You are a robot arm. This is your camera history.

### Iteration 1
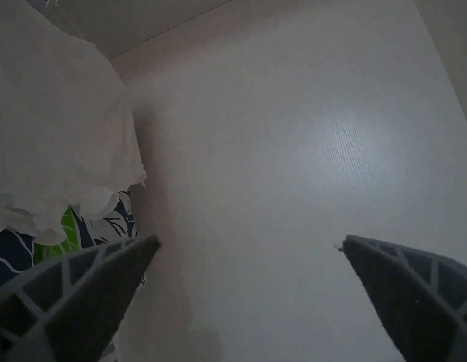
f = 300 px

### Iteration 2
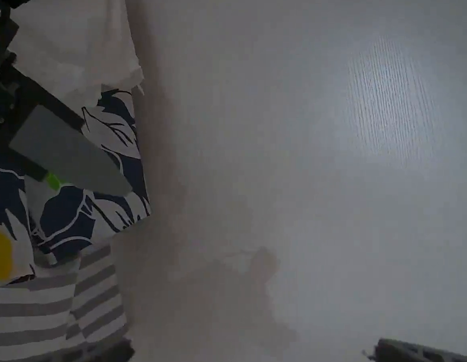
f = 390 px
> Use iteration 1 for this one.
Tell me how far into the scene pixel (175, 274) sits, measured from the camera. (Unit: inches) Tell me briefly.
22.6 inches or so.
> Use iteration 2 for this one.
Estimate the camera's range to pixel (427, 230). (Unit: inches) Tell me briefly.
About 17.0 inches from the camera.
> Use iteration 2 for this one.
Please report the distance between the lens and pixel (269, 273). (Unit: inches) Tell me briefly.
Roughly 20.0 inches from the viewpoint.
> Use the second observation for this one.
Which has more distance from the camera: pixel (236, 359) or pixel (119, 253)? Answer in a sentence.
That would be pixel (119, 253).
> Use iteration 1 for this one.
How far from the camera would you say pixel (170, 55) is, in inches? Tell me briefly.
About 26.7 inches.
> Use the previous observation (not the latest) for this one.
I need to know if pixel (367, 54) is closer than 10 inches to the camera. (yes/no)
No.
